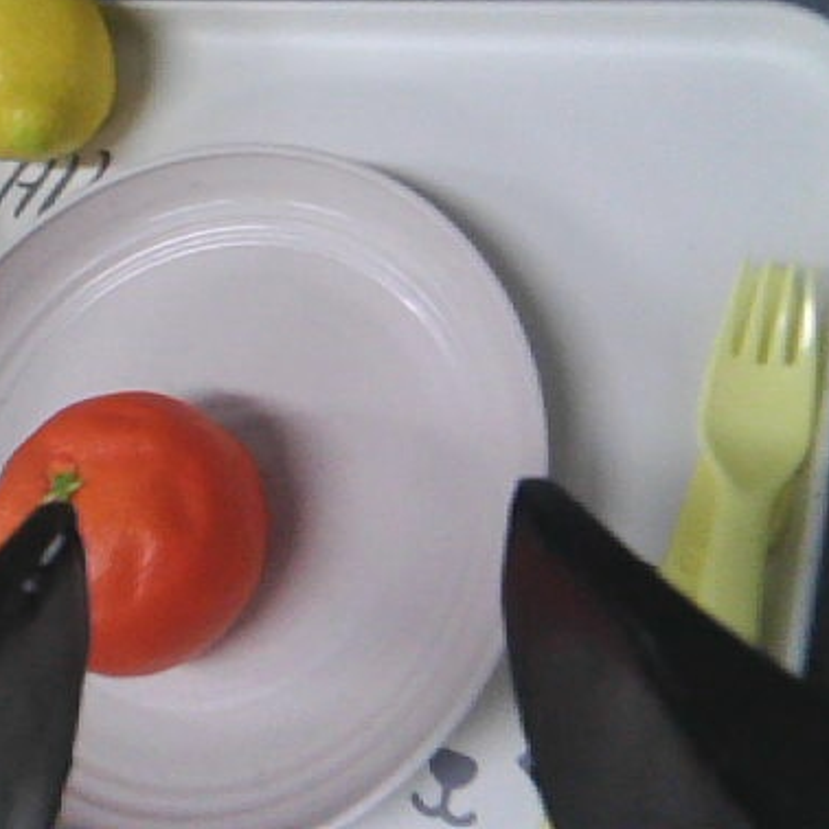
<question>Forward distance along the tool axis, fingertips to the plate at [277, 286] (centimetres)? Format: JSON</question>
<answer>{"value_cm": 21.0}</answer>
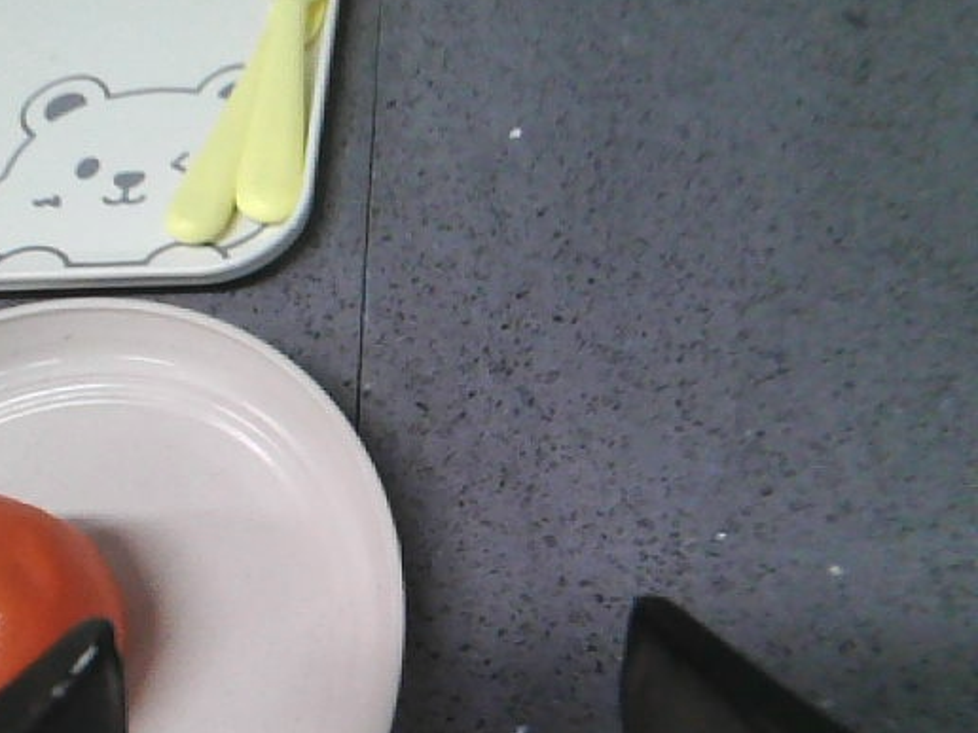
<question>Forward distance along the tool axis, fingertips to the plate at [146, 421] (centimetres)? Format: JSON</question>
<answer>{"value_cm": 15.7}</answer>
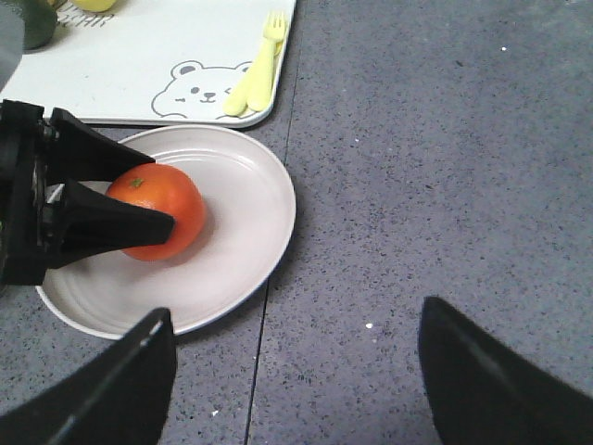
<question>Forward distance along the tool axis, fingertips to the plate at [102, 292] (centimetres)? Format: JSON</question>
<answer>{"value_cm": 19.7}</answer>
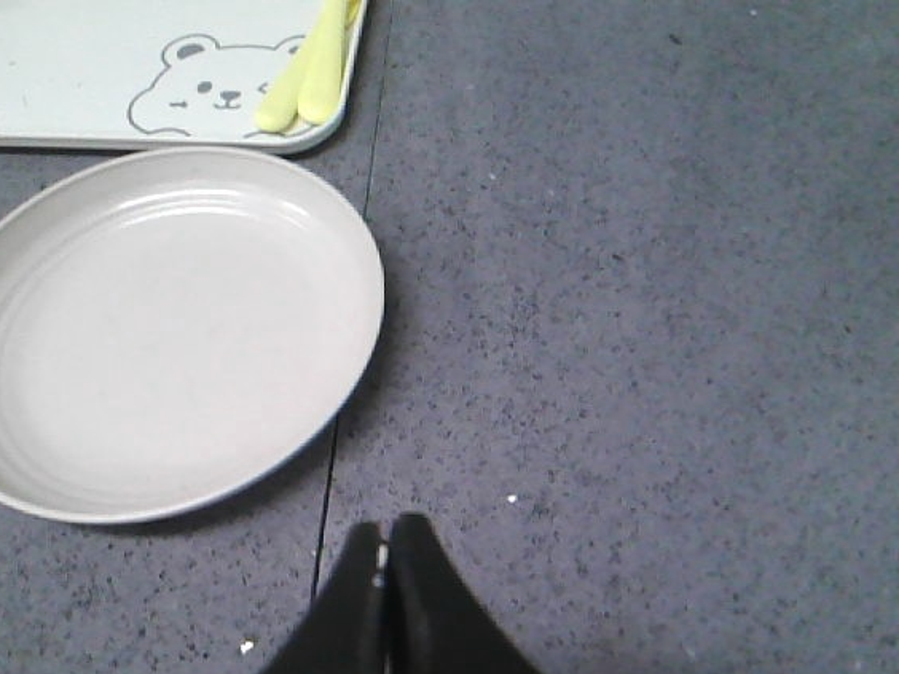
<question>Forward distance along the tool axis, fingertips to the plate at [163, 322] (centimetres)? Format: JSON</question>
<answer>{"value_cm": 24.8}</answer>
